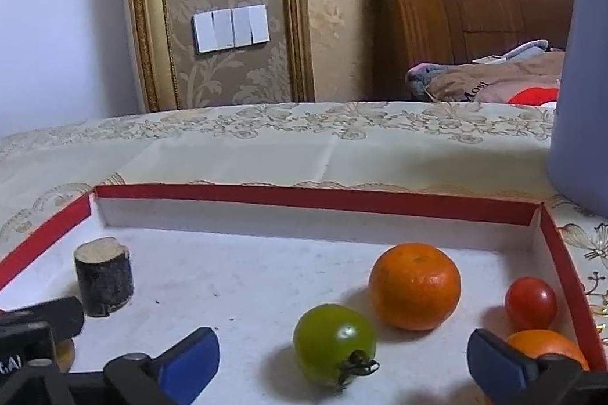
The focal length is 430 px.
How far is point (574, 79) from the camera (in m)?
0.291
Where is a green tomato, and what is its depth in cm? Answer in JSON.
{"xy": [334, 340], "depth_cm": 16.2}
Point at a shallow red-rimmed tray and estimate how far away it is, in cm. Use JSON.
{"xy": [234, 259], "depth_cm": 25.7}
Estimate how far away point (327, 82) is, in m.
1.098
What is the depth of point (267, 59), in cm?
94.8
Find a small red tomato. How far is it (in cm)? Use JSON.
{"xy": [531, 306], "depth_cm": 18.4}
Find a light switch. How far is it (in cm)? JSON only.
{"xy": [221, 15], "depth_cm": 83.5}
